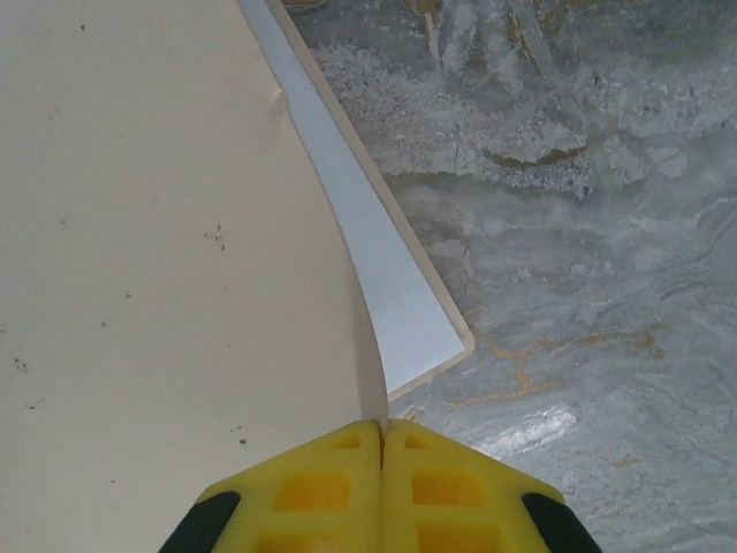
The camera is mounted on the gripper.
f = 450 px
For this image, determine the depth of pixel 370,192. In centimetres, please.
Roughly 17.2 cm.

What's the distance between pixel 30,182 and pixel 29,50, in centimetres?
It comes to 4.9 cm.

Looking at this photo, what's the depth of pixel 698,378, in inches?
Pixel 698,378 sits about 6.9 in away.

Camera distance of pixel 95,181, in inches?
6.7 in from the camera.

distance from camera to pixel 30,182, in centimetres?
Maybe 17.2 cm.

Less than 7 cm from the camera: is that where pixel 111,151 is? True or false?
False

